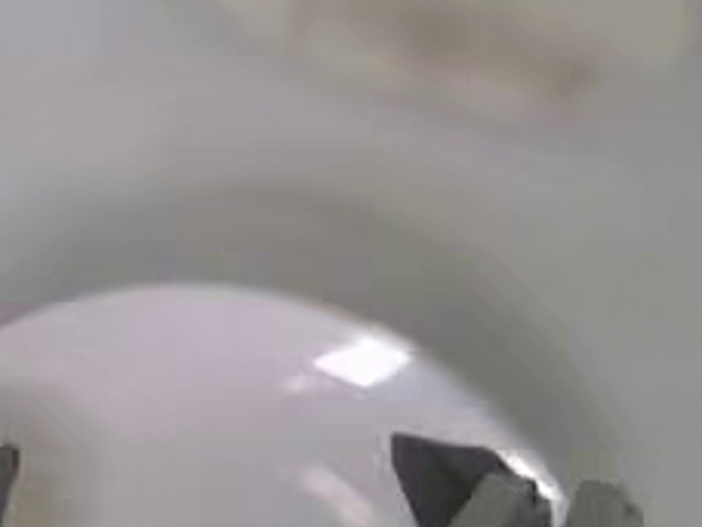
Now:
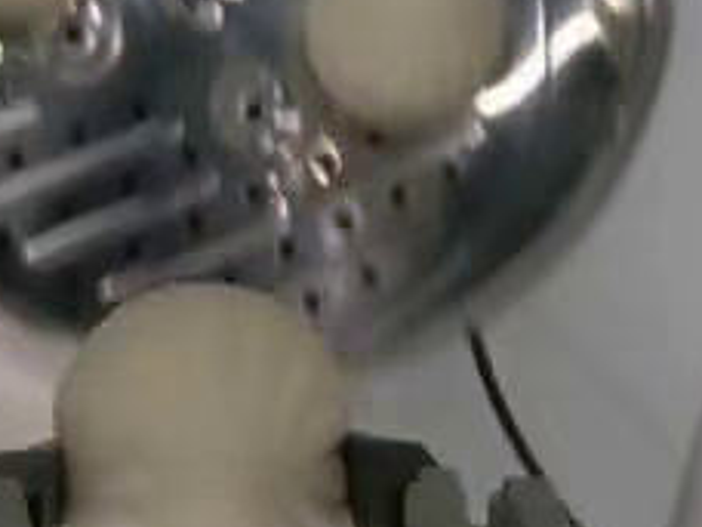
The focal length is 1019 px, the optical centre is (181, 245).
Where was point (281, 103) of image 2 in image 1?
out of view
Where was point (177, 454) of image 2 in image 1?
out of view
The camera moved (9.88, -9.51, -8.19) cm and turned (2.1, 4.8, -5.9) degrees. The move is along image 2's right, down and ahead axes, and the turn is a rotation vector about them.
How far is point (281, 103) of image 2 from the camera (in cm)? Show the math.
Match in image 1: out of view, so can't triangulate
Depth by eye ≈ 38.2 cm
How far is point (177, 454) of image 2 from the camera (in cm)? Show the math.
Match in image 1: out of view, so can't triangulate
Depth by eye ≈ 22.3 cm
